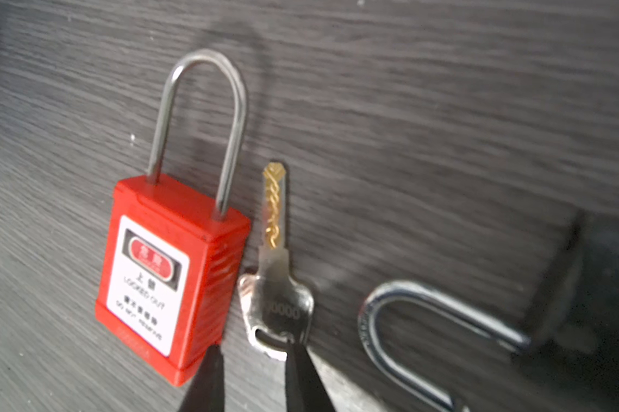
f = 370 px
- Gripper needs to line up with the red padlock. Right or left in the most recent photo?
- Left
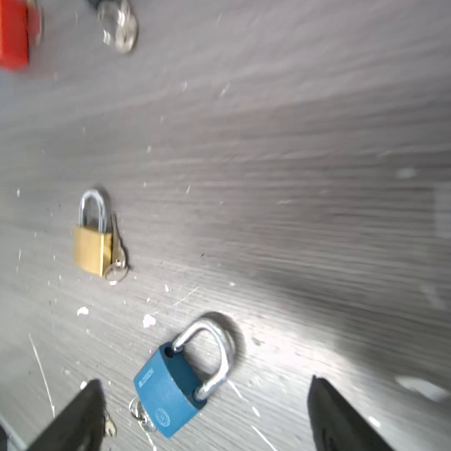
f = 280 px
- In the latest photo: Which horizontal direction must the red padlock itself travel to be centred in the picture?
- Right
